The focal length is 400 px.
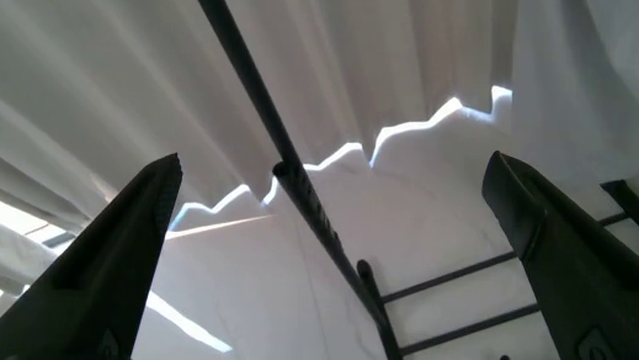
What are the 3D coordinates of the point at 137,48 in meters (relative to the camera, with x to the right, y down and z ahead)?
(-0.450, -0.324, 0.959)

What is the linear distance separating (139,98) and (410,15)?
77.4 cm

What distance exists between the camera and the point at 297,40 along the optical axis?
1072 mm

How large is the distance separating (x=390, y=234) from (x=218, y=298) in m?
0.582

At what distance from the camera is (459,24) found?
3.746 feet

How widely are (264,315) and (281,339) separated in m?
0.094

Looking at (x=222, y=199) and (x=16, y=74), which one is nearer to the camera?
(x=16, y=74)

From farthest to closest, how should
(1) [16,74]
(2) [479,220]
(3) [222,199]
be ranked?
(3) [222,199], (2) [479,220], (1) [16,74]

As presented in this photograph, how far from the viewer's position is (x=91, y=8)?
862 millimetres

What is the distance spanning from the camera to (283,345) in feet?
3.703

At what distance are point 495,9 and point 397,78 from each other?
0.321 metres

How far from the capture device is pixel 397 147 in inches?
55.35

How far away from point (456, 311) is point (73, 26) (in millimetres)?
1166

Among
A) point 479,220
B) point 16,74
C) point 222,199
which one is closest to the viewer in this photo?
point 16,74

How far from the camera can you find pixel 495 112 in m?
1.364

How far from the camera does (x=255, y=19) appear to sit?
0.997 m

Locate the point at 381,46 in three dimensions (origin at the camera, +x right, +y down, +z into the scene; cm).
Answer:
(17.5, -38.4, 115.5)

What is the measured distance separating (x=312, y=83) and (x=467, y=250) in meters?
0.655

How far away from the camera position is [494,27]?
116.2cm

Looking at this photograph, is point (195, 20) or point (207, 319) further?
point (207, 319)

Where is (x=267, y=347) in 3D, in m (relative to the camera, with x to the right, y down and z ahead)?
(-0.149, 0.478, 1.140)

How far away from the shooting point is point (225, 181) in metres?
1.403
